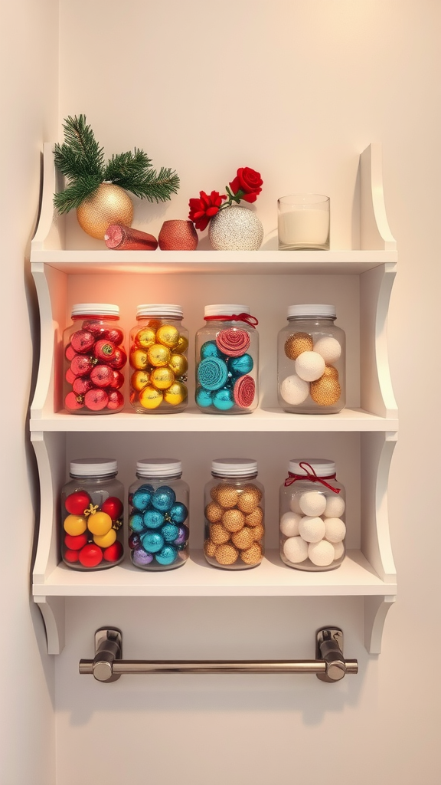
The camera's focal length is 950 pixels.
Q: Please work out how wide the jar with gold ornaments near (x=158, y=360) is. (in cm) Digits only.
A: 7.0
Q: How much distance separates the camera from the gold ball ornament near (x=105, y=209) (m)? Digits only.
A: 1.165
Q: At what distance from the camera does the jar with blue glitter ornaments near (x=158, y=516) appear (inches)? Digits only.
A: 44.3
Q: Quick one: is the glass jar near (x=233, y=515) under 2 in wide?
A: No.
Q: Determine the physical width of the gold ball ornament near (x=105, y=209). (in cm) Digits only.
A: 7.0
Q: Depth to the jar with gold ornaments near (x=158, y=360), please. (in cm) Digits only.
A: 112.2
